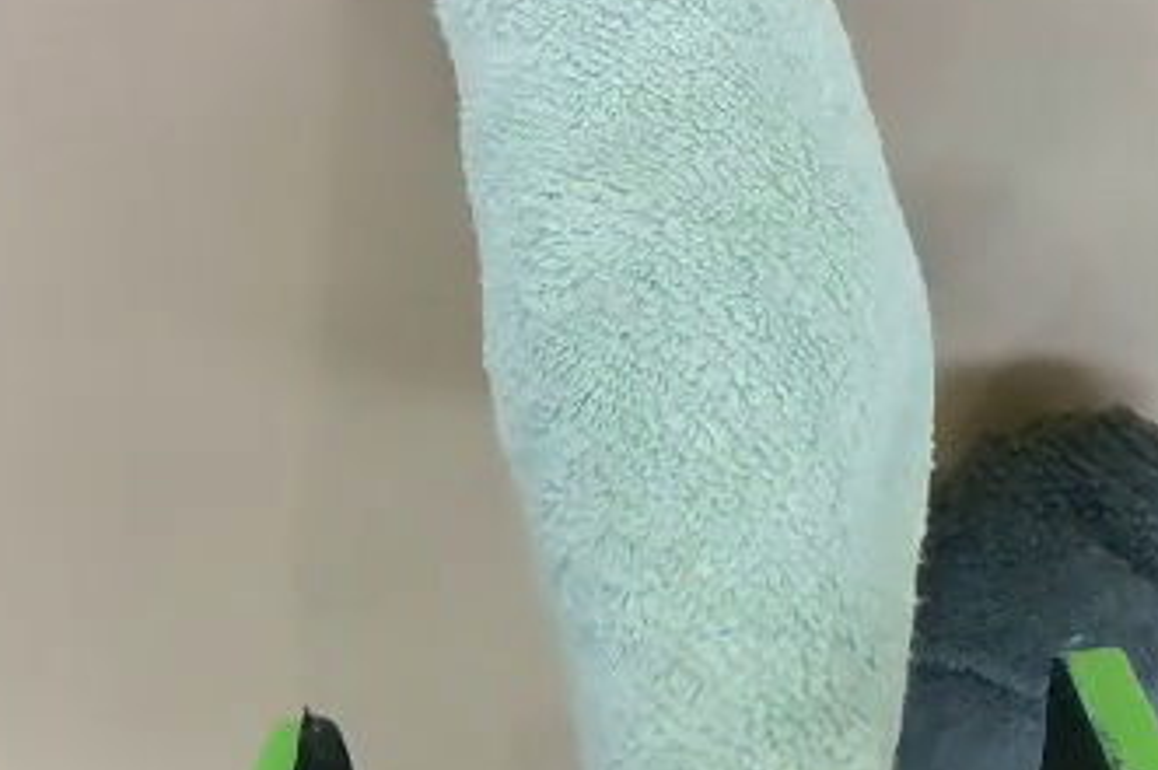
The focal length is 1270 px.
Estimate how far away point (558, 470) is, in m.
0.14
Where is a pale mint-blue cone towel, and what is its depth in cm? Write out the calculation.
Pixel: (701, 288)
Opposite edges: (495, 388), (924, 304)
Size in pixels = √((924 − 495)² + (388 − 304)²) = 437 px
True size ≈ 5.5 cm
Depth = focal length × true size ÷ size in pixels = 1270 × 5.5 ÷ 437 = 16.0 cm
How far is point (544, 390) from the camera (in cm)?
14.8
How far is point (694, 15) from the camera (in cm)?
16.9
